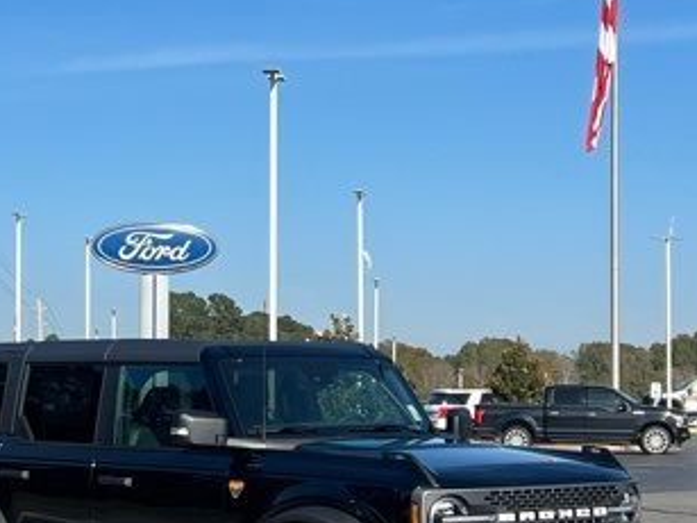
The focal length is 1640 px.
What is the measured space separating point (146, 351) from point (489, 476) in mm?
2547

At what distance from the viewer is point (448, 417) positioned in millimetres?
11140

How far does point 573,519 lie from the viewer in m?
8.96

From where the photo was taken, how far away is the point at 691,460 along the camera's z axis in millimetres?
39939

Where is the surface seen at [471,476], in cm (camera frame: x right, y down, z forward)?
(64, 113, 859)

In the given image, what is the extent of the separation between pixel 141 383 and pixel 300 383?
1.01 metres

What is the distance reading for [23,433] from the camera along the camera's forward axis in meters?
10.6

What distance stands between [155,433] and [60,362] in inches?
41.9

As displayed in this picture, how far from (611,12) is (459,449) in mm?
31244

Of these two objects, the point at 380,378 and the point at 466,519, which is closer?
the point at 466,519

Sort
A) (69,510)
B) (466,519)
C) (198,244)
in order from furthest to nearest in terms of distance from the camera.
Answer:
(198,244), (69,510), (466,519)

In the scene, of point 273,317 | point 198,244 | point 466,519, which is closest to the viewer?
point 466,519

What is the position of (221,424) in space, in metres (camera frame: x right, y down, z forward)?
(-0.71, 0.91, 9.17)

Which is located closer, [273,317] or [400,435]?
[400,435]

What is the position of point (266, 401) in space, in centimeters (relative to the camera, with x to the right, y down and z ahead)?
(-49, 83, 972)

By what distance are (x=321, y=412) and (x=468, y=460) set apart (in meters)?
1.29

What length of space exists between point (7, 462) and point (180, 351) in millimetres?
1510

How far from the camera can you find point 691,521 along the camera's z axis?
22.4 metres

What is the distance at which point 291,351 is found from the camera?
33.2 feet

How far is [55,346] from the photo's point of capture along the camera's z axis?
35.2 ft

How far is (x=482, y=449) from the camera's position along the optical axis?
9.36 meters

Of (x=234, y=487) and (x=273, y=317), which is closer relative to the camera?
(x=234, y=487)

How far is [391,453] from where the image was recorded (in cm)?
873
